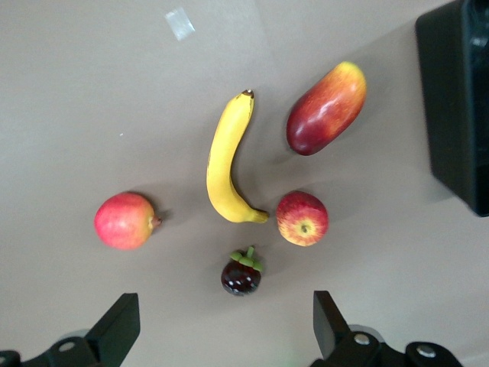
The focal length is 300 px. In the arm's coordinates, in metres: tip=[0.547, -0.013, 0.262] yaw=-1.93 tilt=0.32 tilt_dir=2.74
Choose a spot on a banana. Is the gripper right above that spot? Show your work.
Banana: at (227, 160)
Spot straight below the gripper: (241, 153)
Gap right in the image ≈ -0.017 m
Gap up in the image ≈ 0.000 m
Image right, in the arm's axes = (cos(yaw), sin(yaw)) = (cos(-1.93), sin(-1.93)) = (-0.352, -0.936)
Image up, in the arm's axes = (-sin(yaw), cos(yaw)) = (0.936, -0.352)
Move = gap right * image right + gap up * image up = -0.017 * (-0.352, -0.936) + 0.000 * (0.936, -0.352) = (0.006, 0.016) m
Goal = tip + move = (0.547, -0.013) + (0.006, 0.016) = (0.553, 0.003) m
Distance to move = sqrt(0.006^2 + 0.016^2) = 0.017 m
Lined up (within 0.02 m)? 0.017 < 0.02, so yes
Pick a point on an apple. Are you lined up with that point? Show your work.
Apple: at (301, 218)
Spot straight below the gripper: (241, 153)
Gap right in the image ≈ 0.079 m
Gap up in the image ≈ -0.071 m
Image right, in the arm's axes = (cos(yaw), sin(yaw)) = (cos(-1.93), sin(-1.93)) = (-0.352, -0.936)
Image up, in the arm's axes = (-sin(yaw), cos(yaw)) = (0.936, -0.352)
Move = gap right * image right + gap up * image up = 0.079 * (-0.352, -0.936) + (-0.071) * (0.936, -0.352) = (-0.094, -0.049) m
Goal = tip + move = (0.547, -0.013) + (-0.094, -0.049) = (0.453, -0.062) m
Distance to move = sqrt((-0.094)^2 + (-0.049)^2) = 0.106 m
Lined up (within 0.02 m)? 0.106 >= 0.02, so no
